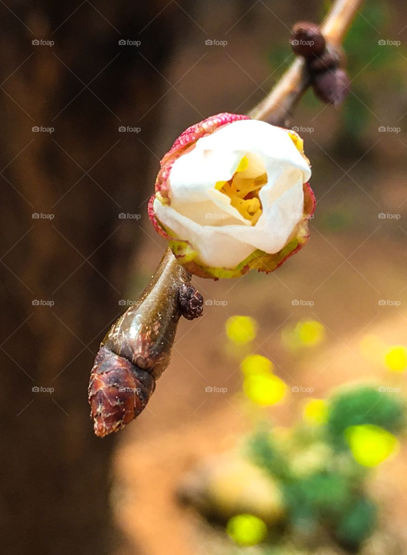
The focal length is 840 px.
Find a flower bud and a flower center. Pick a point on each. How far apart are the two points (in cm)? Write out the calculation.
Flower bud: pixel (233, 196), depth ~ 6.3 cm
Flower center: pixel (245, 187), depth ~ 6.3 cm
Difference across the image ~ 0.1 cm
Depth difference = 6.3 - 6.3 = 0.0 cm
Distance = sqrt(difference across the image**2 + depth difference**2) = sqrt(0.1**2 + 0.0**2) = 0.1 cm
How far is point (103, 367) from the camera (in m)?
0.07
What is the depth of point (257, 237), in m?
0.06
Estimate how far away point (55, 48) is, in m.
0.09
